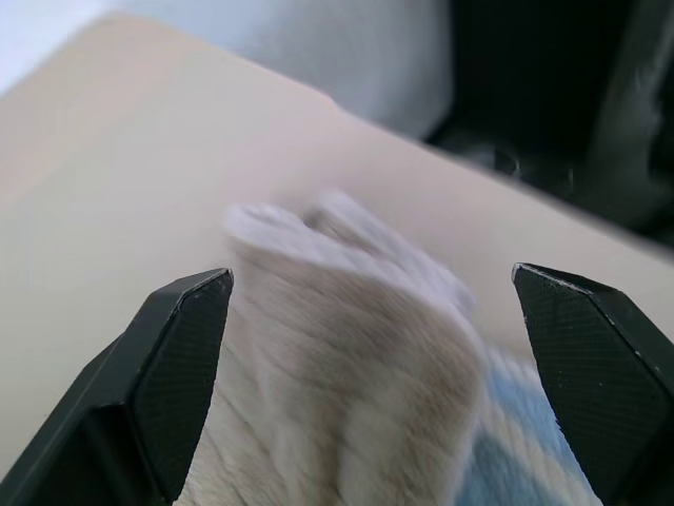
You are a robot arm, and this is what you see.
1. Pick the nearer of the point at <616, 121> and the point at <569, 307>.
the point at <569, 307>
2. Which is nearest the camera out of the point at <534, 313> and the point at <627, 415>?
the point at <627, 415>
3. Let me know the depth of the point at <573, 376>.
about 8.0 cm
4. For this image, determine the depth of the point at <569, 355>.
about 8.2 cm
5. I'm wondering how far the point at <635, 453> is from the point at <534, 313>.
about 3.7 cm
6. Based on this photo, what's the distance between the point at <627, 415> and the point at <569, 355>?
about 1.7 cm
